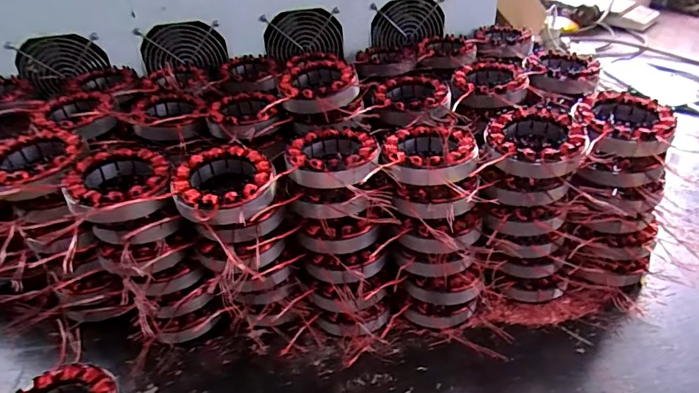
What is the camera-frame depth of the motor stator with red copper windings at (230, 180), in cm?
39.4
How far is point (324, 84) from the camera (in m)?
0.47
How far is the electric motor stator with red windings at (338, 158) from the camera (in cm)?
42.0
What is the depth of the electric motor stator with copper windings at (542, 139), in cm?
41.8
